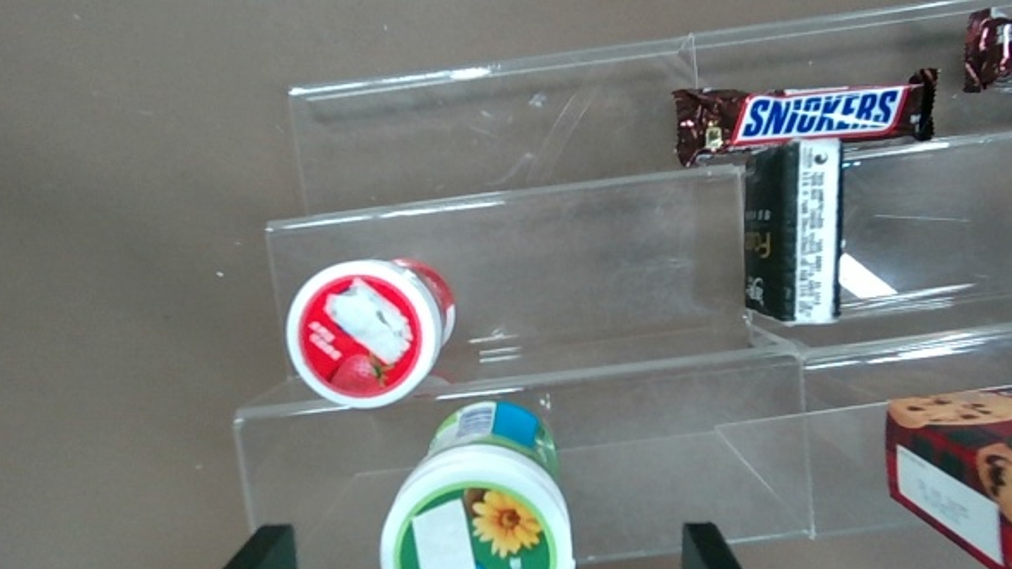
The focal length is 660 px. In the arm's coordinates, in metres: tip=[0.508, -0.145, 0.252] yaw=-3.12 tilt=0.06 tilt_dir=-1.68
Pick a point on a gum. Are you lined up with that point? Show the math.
Gum: at (476, 554)
Going straight down, the gripper lands at: (498, 487)
Error right in the picture ≈ -0.006 m
Error up in the picture ≈ -0.019 m
Picture right, in the arm's axes = (cos(yaw), sin(yaw)) = (cos(-3.12), sin(-3.12)) = (-1.000, -0.022)
Picture up, in the arm's axes = (-sin(yaw), cos(yaw)) = (0.022, -1.000)
Move = error right · picture right + error up · picture up = -0.006 · (-1.000, -0.022) + (-0.019) · (0.022, -1.000) = (0.006, 0.019) m
Goal = tip + move = (0.508, -0.145) + (0.006, 0.019) = (0.514, -0.126) m
Length of the move = √(0.006² + 0.019²) = 0.01992 m
Lined up (within 0.02 m)? 0.01992 < 0.02, so yes
